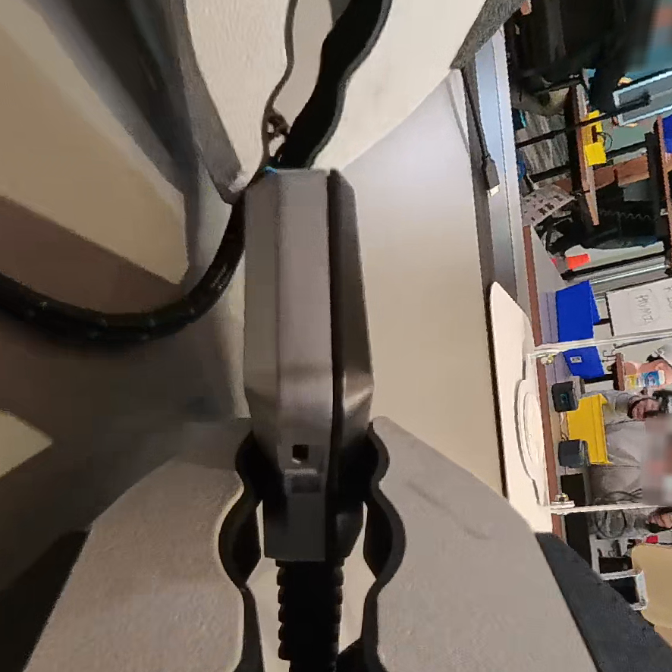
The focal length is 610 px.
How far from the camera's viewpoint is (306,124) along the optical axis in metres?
0.173

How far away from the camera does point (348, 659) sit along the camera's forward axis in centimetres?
13.0

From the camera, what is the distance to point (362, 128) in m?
0.167

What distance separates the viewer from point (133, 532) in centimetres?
8.9

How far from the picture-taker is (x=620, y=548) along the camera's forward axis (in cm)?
196.3

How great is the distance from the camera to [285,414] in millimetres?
87

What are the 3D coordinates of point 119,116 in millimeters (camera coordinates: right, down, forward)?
(-54, -51, 165)

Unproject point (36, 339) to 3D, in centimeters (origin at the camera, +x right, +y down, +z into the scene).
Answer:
(-6.1, 0.2, 12.6)

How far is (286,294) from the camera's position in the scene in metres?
0.089

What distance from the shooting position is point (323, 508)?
103 mm

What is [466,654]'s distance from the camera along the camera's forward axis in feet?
0.224
